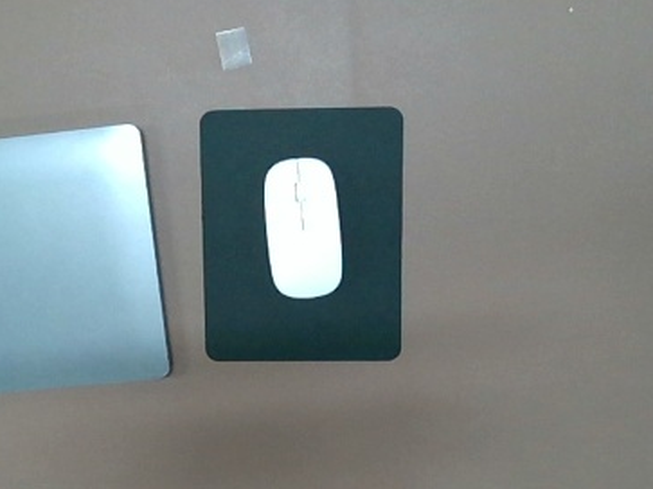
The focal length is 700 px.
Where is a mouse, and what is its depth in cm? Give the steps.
Pixel: (299, 195)
Edge pixels: (297, 159), (308, 297)
Size in the image = √((308 - 297)² + (297 - 159)²) = 138 px
True size ≈ 11.2 cm
Depth = focal length · true size / size in the image = 700 · 11.2 / 138 = 56.8 cm
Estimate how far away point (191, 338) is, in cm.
58.4
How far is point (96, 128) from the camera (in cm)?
56.1
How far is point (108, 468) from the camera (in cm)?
60.2
